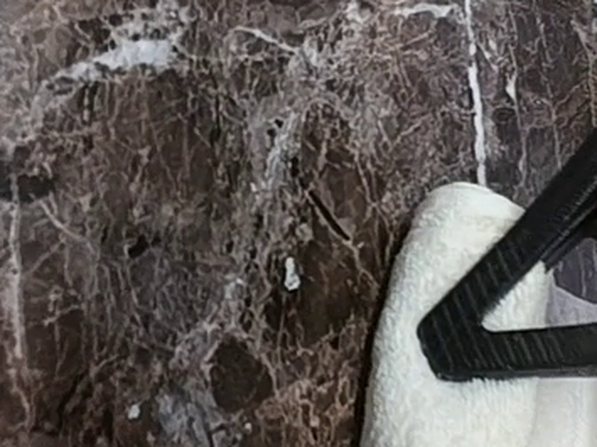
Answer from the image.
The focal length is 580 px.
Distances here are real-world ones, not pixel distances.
measured distance the spot at (x=176, y=317) to the spot at (x=108, y=36)	6.6 cm
true distance the spot at (x=500, y=382) to the spot at (x=408, y=83)	9.7 cm
depth reading for the spot at (x=176, y=317)	12.4 cm
farther item, the spot at (x=408, y=83) vs the spot at (x=500, y=382)	The spot at (x=408, y=83)
which farther the spot at (x=451, y=203) or the spot at (x=179, y=125)	The spot at (x=451, y=203)
the spot at (x=179, y=125) ↔ the spot at (x=88, y=358) distance	5.7 cm
